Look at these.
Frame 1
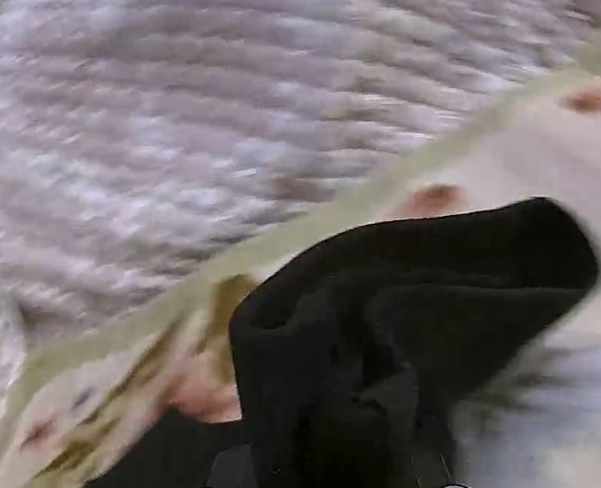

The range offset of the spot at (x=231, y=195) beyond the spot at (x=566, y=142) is twenty-two centimetres.
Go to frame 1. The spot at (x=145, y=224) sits fifty-four centimetres from the camera.
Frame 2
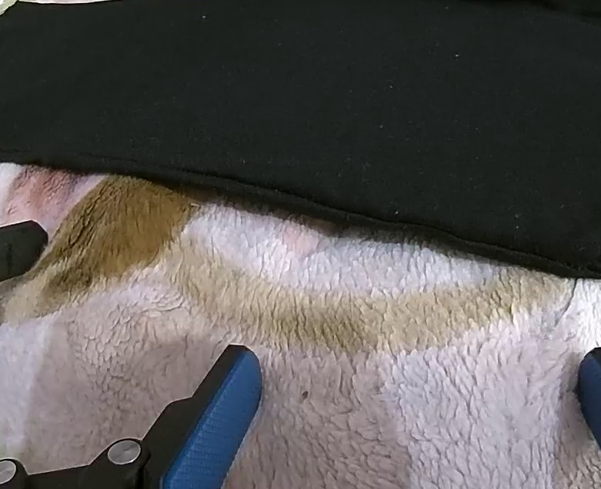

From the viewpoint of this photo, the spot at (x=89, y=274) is fourteen centimetres away.
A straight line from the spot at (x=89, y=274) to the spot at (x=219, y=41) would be fourteen centimetres long.
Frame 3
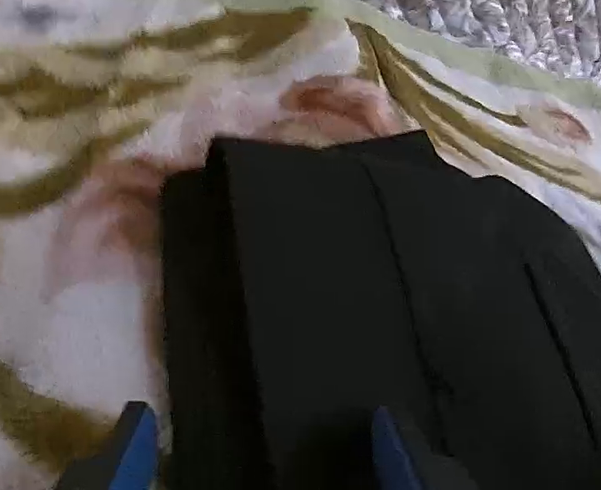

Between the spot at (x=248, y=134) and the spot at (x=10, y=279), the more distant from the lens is the spot at (x=248, y=134).
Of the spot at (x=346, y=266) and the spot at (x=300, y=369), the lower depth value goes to the spot at (x=300, y=369).
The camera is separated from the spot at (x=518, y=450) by thirteen centimetres.
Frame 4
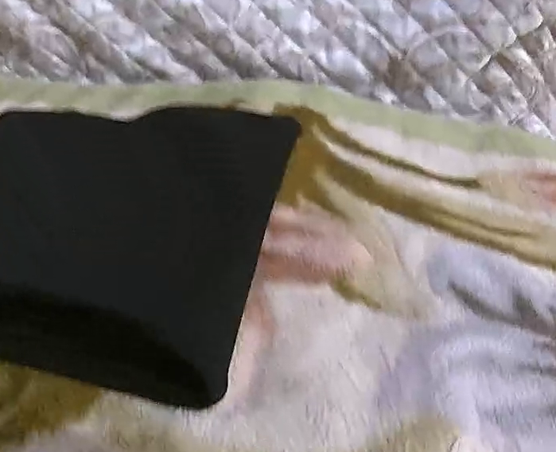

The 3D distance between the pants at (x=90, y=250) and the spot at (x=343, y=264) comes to eleven centimetres.
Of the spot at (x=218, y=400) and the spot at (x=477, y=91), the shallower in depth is the spot at (x=218, y=400).
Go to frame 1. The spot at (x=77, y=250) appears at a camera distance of fifty-six centimetres.
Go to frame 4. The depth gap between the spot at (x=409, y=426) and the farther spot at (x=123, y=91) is twenty-nine centimetres.
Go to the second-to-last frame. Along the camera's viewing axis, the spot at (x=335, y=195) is sixteen centimetres out.
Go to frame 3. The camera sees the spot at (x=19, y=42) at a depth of twenty-two centimetres.
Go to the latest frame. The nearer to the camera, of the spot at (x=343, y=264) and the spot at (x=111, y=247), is the spot at (x=111, y=247).
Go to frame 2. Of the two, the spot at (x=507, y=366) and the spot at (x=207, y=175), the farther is the spot at (x=207, y=175).
